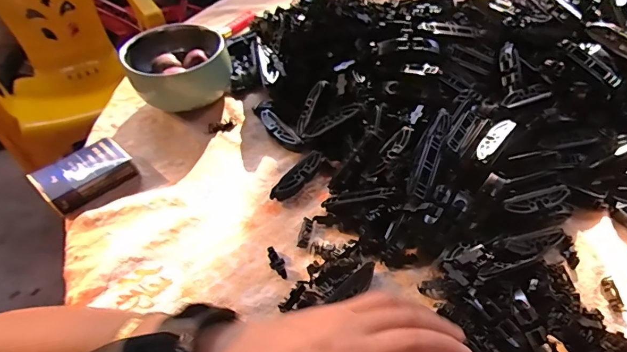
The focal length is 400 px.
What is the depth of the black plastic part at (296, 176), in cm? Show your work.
Edge pixels: (271, 199), (320, 152)
Actual span ≈ 7.4 cm
Span in pixels = sqrt((320 - 271)^2 + (199 - 152)^2) = 68 px
Distance from the camera = focal length * actual span / span in pixels = 400 * 7.4 / 68 = 43.5 cm
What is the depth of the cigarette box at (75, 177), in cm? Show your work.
Edge pixels: (42, 197), (128, 154)
Actual span ≈ 10.5 cm
Span in pixels = sqrt((128 - 42)^2 + (197 - 154)^2) = 96 px
Distance from the camera = focal length * actual span / span in pixels = 400 * 10.5 / 96 = 43.8 cm
